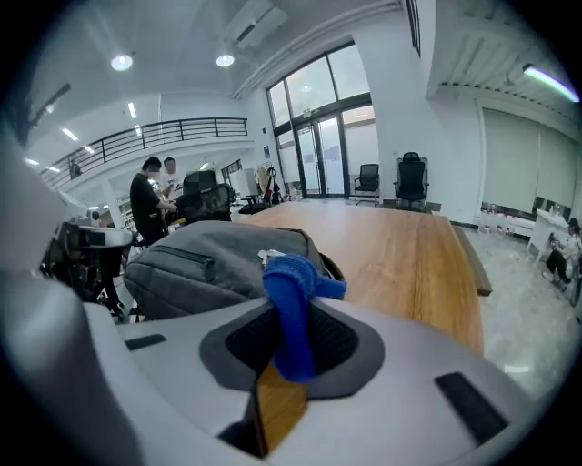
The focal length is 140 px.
What is the distance between the camera and the spot at (319,165)? Reply in plain English.

The spot at (319,165) has a depth from the camera of 4.0 meters.

Depth reading at the backpack seen at (214,264)? Reply in plain English.

The camera is separated from the backpack seen at (214,264) by 0.2 meters.

please estimate depth for the spot at (290,157)
Reply in plain English.

Looking through the camera, the spot at (290,157) is about 4.7 meters away.

How far from the camera would you say the spot at (376,291) is? Reply in plain English.

Seen from the camera, the spot at (376,291) lies at a depth of 0.2 meters.

Distance of the spot at (212,246) from the lens? Reply in plain English.

The spot at (212,246) is at a depth of 0.2 meters.

depth of the spot at (269,206)
Reply in plain English.

Measured from the camera, the spot at (269,206) is 2.4 meters away.

How far away does the spot at (310,143) sit from the point where this was shot? Reply in plain English.

The spot at (310,143) has a depth from the camera of 3.9 meters.

